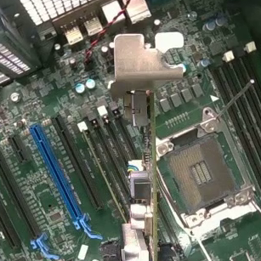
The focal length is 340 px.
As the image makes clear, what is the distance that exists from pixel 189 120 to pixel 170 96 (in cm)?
2.7

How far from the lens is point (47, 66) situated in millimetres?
293

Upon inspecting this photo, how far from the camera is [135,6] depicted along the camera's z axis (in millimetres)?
269

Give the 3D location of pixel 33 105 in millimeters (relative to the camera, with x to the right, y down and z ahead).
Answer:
(-85, -21, 291)

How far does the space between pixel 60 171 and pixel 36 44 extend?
0.11m

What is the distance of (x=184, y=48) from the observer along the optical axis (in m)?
0.30

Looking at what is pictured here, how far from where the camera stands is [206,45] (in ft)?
0.99

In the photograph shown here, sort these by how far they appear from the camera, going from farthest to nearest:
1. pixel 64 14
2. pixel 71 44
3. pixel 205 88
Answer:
1. pixel 205 88
2. pixel 71 44
3. pixel 64 14

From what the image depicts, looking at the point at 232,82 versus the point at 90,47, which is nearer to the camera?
the point at 90,47

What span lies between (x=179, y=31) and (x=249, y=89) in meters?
0.08

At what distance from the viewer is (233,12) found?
1.001ft

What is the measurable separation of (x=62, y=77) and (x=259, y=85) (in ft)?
0.57

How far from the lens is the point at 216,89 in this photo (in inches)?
11.90

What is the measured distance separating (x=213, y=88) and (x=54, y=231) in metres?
0.19

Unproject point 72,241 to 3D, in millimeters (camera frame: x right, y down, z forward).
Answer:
(-52, 99, 292)

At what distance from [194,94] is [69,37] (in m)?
0.12

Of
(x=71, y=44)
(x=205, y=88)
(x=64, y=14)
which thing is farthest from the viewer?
(x=205, y=88)

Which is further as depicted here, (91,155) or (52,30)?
(91,155)

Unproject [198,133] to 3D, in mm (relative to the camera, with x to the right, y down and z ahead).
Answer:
(60, 3, 300)

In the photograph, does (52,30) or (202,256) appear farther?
(202,256)

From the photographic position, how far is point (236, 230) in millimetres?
303

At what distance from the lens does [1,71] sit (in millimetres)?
249

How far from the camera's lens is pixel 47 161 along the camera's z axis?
28.5cm
